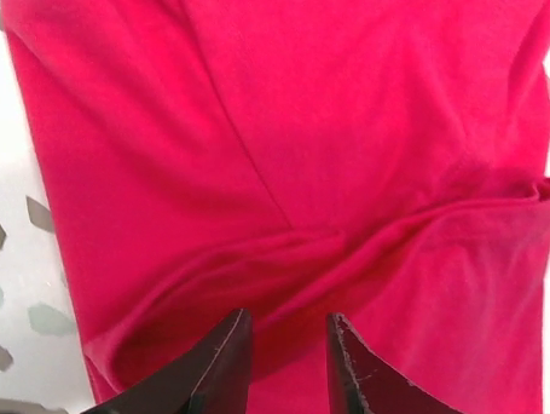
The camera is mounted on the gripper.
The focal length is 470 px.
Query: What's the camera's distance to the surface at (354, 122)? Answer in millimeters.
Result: It's 190 mm away.
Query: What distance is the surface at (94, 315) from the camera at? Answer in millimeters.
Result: It's roughly 161 mm from the lens.
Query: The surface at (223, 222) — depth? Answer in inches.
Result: Close to 6.8 in.
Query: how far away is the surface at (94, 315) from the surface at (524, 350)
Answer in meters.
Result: Close to 0.212 m.
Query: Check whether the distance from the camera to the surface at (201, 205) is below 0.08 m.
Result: No
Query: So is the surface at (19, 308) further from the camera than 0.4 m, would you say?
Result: No
